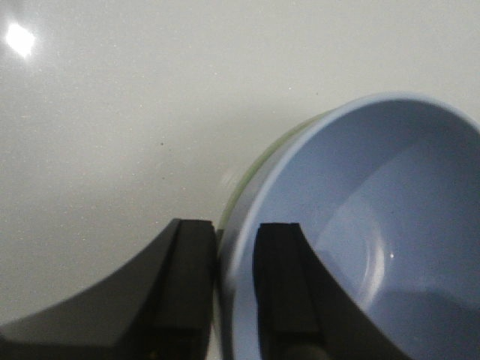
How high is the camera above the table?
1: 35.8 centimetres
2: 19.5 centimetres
2
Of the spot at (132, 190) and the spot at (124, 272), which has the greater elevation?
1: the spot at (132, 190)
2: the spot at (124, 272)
2
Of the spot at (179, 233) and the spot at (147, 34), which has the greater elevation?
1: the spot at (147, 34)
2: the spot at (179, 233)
2
